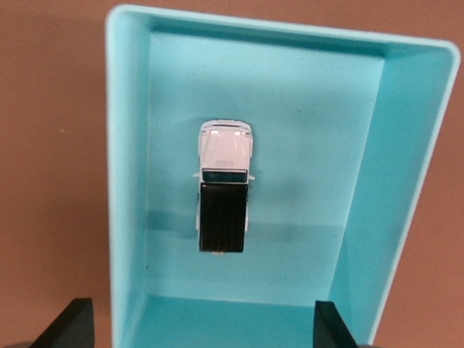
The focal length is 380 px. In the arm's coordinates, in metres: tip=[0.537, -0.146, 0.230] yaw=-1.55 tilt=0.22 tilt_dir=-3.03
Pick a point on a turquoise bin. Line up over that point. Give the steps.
Turquoise bin: at (342, 107)
Where the gripper would land: (213, 171)
Offset right in the picture ≈ 0.127 m
Offset up in the picture ≈ 0.049 m
Picture right, in the arm's axes = (cos(yaw), sin(yaw)) = (cos(-1.55), sin(-1.55)) = (0.021, -1.000)
Picture up, in the arm's axes = (-sin(yaw), cos(yaw)) = (1.000, 0.021)
Move = offset right × picture right + offset up × picture up = 0.127 × (0.021, -1.000) + 0.049 × (1.000, 0.021) = (0.052, -0.126) m
New position = tip + move = (0.537, -0.146) + (0.052, -0.126) = (0.589, -0.272) m
Distance to move = √(0.052² + (-0.126)²) = 0.136 m
Lined up before the move (within 0.02 m)? 0.136 ≥ 0.02, so no
